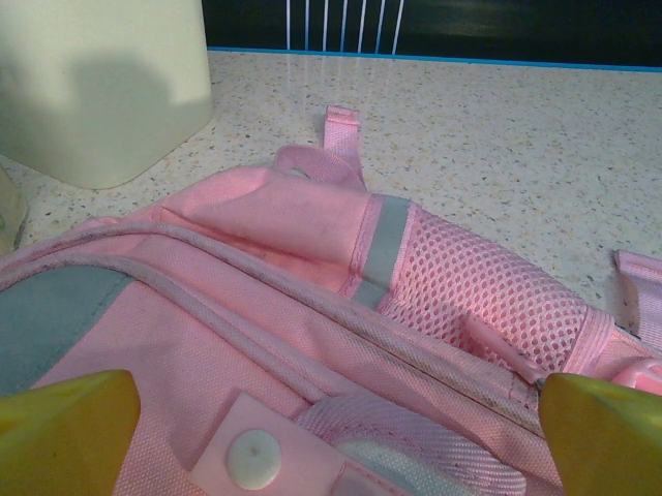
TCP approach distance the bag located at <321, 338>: 34 mm
